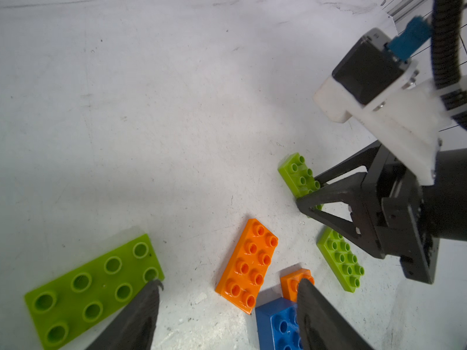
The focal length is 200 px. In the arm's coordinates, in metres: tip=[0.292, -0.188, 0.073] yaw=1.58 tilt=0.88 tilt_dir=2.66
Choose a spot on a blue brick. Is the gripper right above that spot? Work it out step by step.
Blue brick: pixel (276, 324)
Spot straight below the gripper: (179, 269)
Gap right in the picture ≈ 0.071 m
Gap up in the picture ≈ -0.039 m
Picture right, in the arm's axes = (cos(yaw), sin(yaw)) = (cos(1.58), sin(1.58)) = (-0.009, 1.000)
Picture up, in the arm's axes = (-sin(yaw), cos(yaw)) = (-1.000, -0.009)
Move = gap right · picture right + gap up · picture up = 0.071 · (-0.009, 1.000) + (-0.039) · (-1.000, -0.009) = (0.038, 0.071) m
New position = tip + move = (0.292, -0.188) + (0.038, 0.071) = (0.330, -0.117) m
Length of the move = √(0.038² + 0.071²) = 0.081 m
Lined up (within 0.02 m)? 0.081 ≥ 0.02, so no
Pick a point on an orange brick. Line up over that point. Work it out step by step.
Orange brick: pixel (247, 265)
Spot straight below the gripper: (179, 269)
Gap right in the picture ≈ 0.050 m
Gap up in the picture ≈ 0.001 m
Picture right, in the arm's axes = (cos(yaw), sin(yaw)) = (cos(1.58), sin(1.58)) = (-0.009, 1.000)
Picture up, in the arm's axes = (-sin(yaw), cos(yaw)) = (-1.000, -0.009)
Move = gap right · picture right + gap up · picture up = 0.050 · (-0.009, 1.000) + 0.001 · (-1.000, -0.009) = (-0.001, 0.050) m
New position = tip + move = (0.292, -0.188) + (-0.001, 0.050) = (0.291, -0.138) m
Length of the move = √((-0.001)² + 0.050²) = 0.050 m
Lined up already (within 0.02 m)? 0.050 ≥ 0.02, so no
